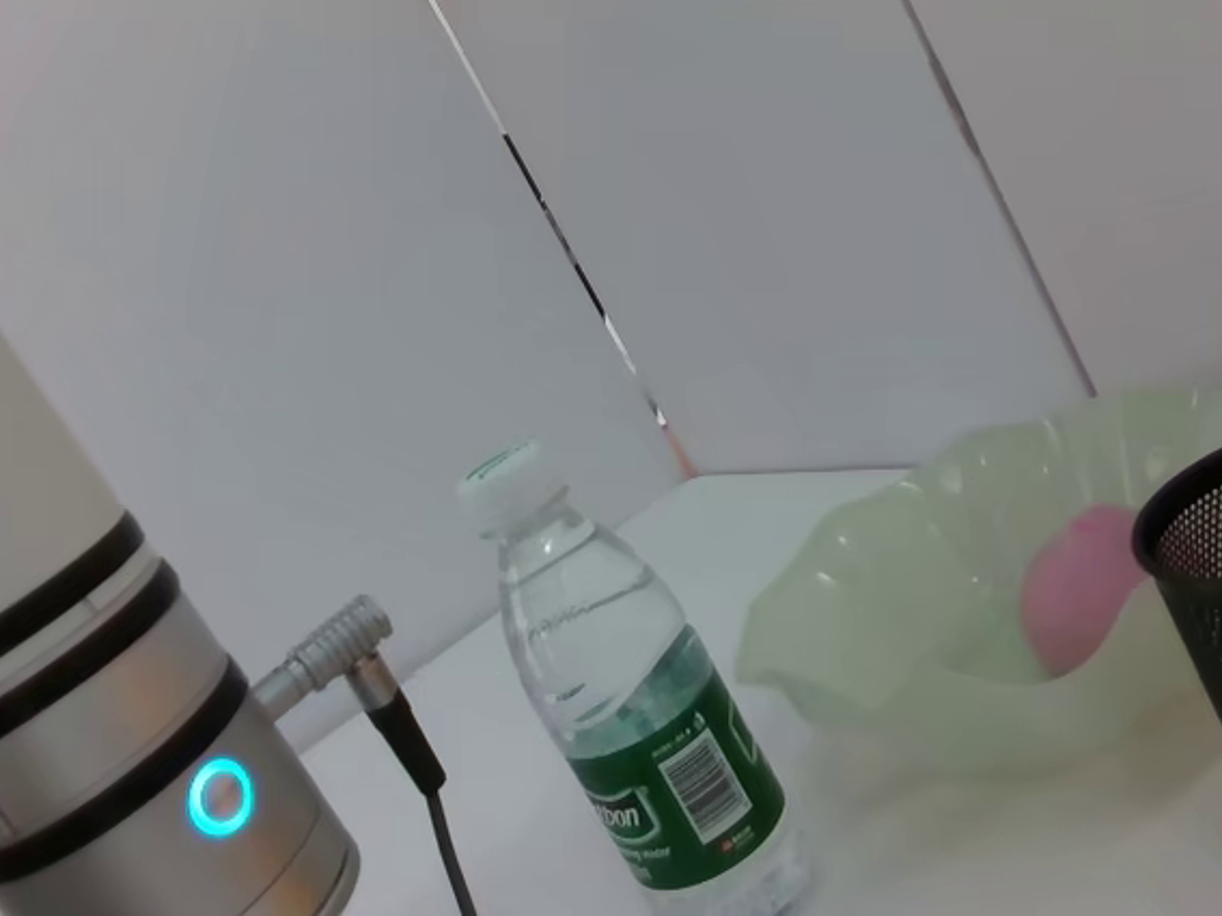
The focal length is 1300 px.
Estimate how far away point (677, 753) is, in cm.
41.8
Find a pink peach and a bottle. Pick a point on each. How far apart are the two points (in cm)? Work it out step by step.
Pink peach: at (1078, 585), depth ≈ 44.8 cm
Bottle: at (619, 723), depth ≈ 41.6 cm
Gap in the image plane ≈ 16.2 cm
Depth gap = 44.8 - 41.6 = 3.2 cm
Distance = √(gap in the image plane² + depth gap²) = √(16.2² + 3.2²) = 16.5 cm
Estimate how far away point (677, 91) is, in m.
0.746
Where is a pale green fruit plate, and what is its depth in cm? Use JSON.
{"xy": [910, 626], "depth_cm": 54.0}
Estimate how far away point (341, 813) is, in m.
0.718
